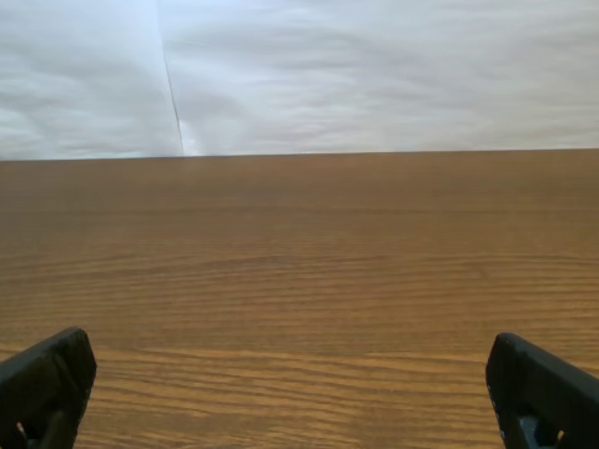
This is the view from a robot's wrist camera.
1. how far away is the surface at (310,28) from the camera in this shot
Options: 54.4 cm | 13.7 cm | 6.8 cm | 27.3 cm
54.4 cm
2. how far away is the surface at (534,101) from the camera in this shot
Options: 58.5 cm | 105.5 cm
58.5 cm
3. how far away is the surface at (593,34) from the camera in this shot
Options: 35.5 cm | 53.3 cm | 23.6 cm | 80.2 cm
53.3 cm
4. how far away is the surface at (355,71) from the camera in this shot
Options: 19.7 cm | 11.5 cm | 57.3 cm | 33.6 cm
57.3 cm
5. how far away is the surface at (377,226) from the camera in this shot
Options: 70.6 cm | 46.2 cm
46.2 cm
